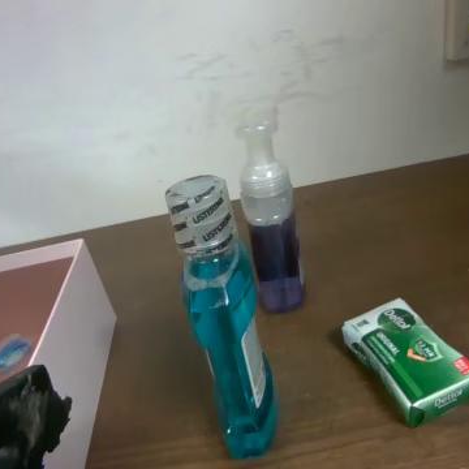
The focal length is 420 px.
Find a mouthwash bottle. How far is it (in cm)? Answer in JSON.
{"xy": [216, 279], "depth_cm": 21.3}
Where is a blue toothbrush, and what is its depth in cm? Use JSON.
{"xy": [14, 347], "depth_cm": 39.7}
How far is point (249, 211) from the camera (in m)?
0.349
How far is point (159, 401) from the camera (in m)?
0.320
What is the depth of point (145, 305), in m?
0.437
